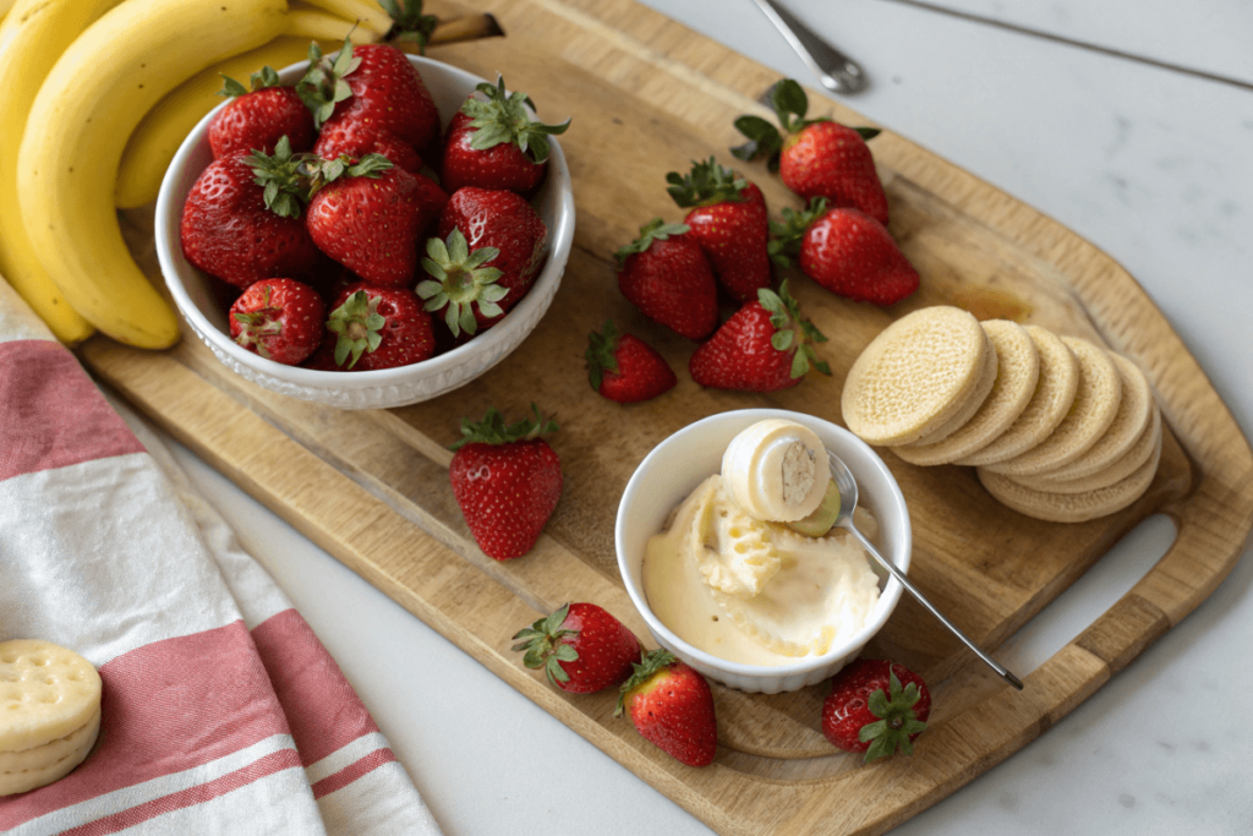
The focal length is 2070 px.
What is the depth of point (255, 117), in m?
0.705
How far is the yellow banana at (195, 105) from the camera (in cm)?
76.9
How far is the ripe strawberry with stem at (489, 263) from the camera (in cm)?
68.5
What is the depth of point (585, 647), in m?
0.687
